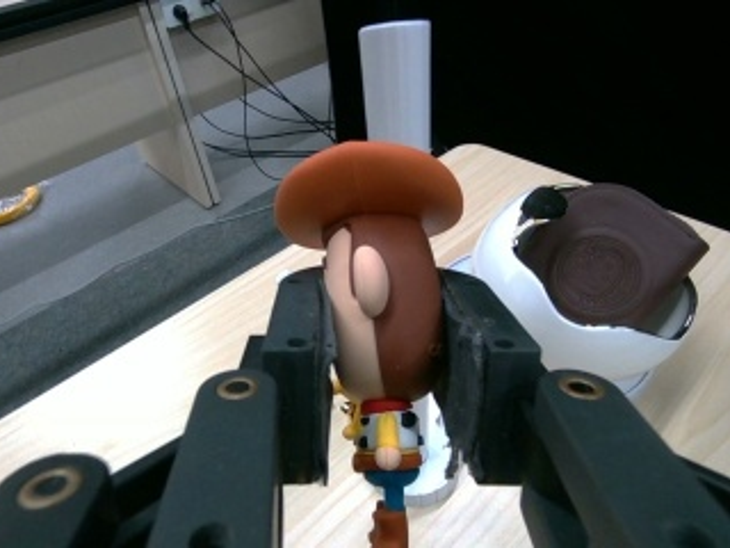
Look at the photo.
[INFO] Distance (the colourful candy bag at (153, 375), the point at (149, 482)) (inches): not in this picture
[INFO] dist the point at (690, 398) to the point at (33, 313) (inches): 65
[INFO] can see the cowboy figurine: yes
